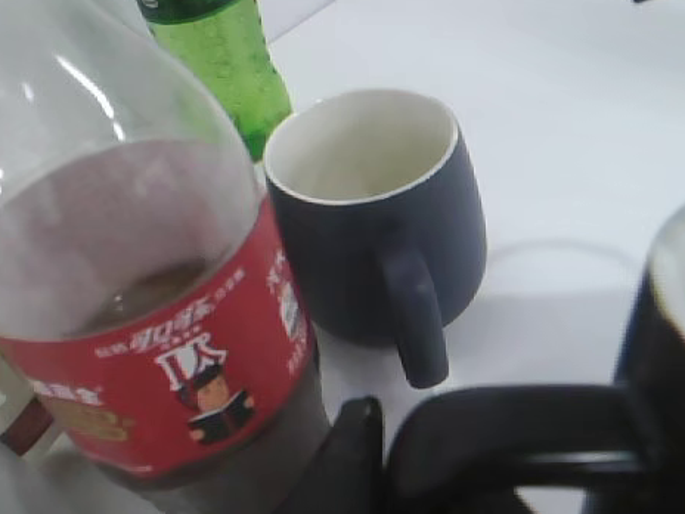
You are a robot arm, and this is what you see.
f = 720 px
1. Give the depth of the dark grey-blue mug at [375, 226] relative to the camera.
267 mm
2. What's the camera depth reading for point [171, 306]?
135 mm
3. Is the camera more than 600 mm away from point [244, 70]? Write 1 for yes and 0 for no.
0
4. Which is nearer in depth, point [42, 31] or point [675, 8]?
point [42, 31]
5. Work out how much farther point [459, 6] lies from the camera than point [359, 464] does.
440 mm
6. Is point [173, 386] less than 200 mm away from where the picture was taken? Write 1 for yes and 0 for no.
1
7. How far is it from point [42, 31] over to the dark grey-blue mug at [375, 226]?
161 mm
